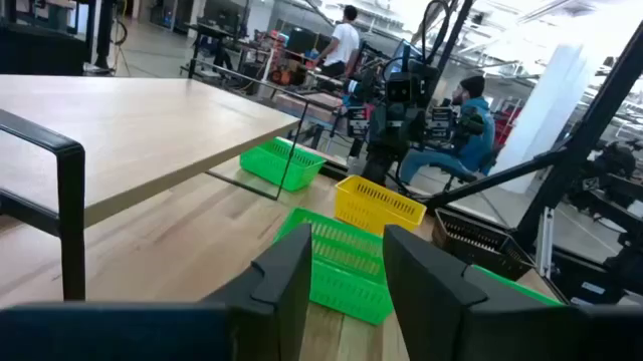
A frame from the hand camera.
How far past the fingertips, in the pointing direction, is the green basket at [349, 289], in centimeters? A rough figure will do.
19 centimeters
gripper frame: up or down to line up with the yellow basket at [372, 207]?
Down
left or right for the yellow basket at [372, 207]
Right
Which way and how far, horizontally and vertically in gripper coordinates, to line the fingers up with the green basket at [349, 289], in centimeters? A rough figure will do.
2 centimeters to the right / 17 centimeters down
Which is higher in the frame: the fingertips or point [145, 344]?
The fingertips
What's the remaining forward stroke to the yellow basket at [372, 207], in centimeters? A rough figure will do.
40 centimeters
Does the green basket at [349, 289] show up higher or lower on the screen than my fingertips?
Lower
